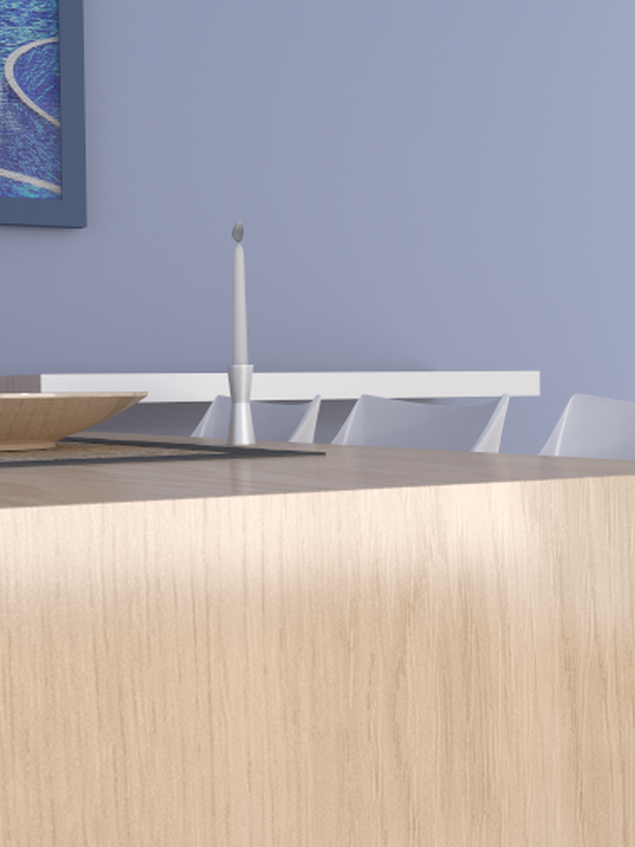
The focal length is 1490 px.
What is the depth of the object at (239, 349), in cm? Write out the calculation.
Endpoints: (241, 223), (241, 446)
Physical span: about 34.3 cm
Span in pixels = 446 - 223 = 223 px
Distance = focal length * physical span / span in pixels = 1490 * 34.3 / 223 = 229.2 cm
